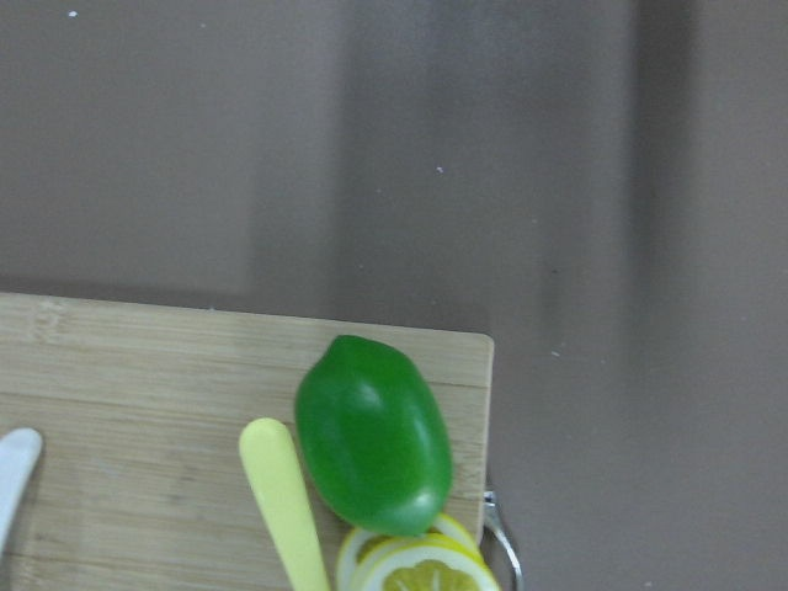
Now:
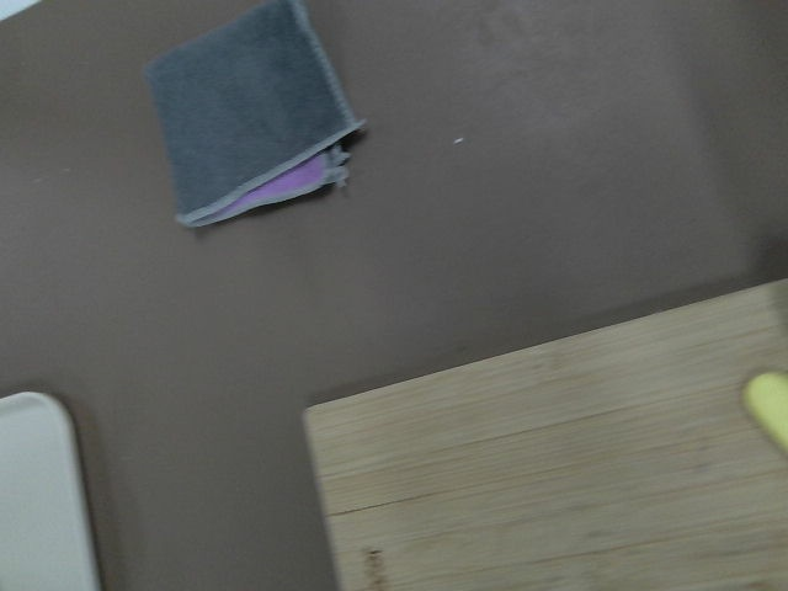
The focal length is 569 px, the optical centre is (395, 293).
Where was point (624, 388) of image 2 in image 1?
[127, 383]
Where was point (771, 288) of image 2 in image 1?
[317, 326]
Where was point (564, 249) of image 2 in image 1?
[144, 196]
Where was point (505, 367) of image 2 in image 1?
[7, 313]
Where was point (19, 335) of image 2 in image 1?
out of view
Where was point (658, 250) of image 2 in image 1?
[242, 236]
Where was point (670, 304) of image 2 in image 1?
[232, 303]
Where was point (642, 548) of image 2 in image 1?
[84, 567]
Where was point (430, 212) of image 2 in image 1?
[10, 91]
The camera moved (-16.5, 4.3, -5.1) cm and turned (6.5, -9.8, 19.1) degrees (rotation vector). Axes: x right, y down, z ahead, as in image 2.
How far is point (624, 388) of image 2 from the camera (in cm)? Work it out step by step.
In image 1: (127, 383)
Lens distortion: small
With the camera's turn undone = (127, 383) rotated by (-6.5, 9.8, -19.1) degrees = (282, 508)
Parallax in x = 282 - 624 = -342 px
Pixels from centre = 282 - 395 = -113 px
Depth = (focal length · move right - pixels from centre · move ahead) / parallax = (569 · (-16.5) - (-113) · (-5.1)) / (-342) = (-9388.5 - 576.3) / (-342) = -9964.8 / (-342) = 29.1 cm
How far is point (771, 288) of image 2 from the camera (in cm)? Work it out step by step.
In image 1: (317, 326)
Lens distortion: small
With the camera's turn undone = (317, 326) rotated by (-6.5, 9.8, -19.1) degrees = (439, 398)
Parallax in x = 439 - 771 = -332 px
Pixels from centre = 439 - 395 = 44 px
Depth = (focal length · move right - pixels from centre · move ahead) / parallax = (569 · (-16.5) - 44 · (-5.1)) / (-332) = (-9388.5 - (-224.4)) / (-332) = -9164.1 / (-332) = 27.6 cm
